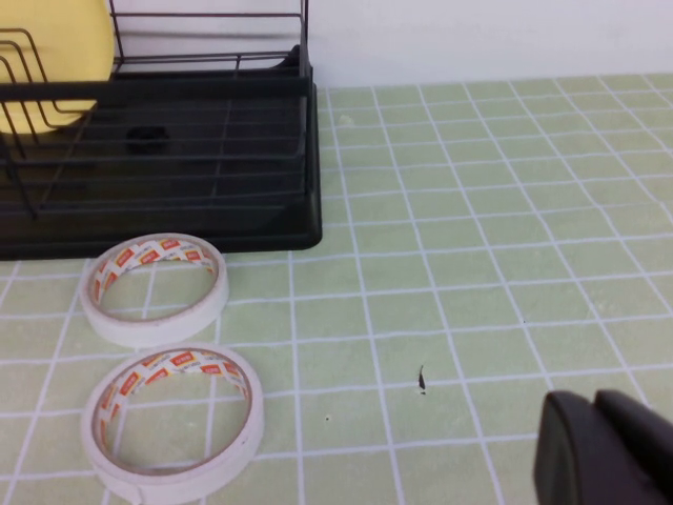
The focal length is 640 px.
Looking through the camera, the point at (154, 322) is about 0.389 m away.
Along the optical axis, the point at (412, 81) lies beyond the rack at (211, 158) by 0.168 m.
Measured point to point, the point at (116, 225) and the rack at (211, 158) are 0.099 m apart.
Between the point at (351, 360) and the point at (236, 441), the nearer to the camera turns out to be the point at (236, 441).
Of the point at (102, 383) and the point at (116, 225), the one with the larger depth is the point at (116, 225).
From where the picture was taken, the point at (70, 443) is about 0.341 m away.
